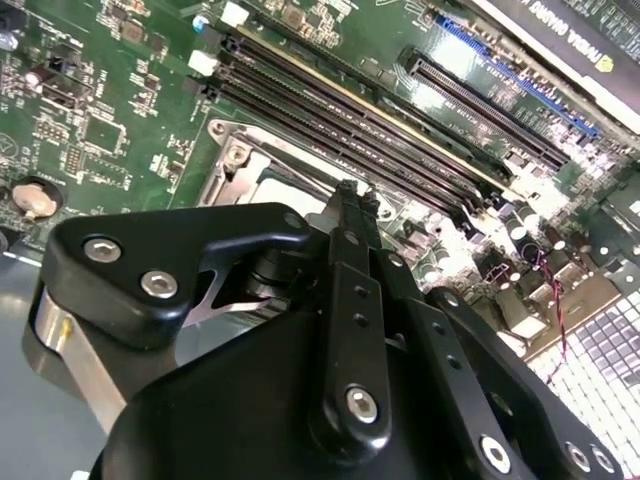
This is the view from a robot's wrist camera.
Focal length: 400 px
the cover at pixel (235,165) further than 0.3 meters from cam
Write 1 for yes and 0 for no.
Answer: 0
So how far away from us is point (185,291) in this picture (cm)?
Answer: 7.5 centimeters.
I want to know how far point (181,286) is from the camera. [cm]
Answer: 7.5 centimeters.
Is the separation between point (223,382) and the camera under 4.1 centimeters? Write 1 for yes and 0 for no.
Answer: 0
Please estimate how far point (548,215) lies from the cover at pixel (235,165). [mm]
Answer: 165 millimeters.
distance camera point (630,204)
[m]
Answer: 0.193 meters.
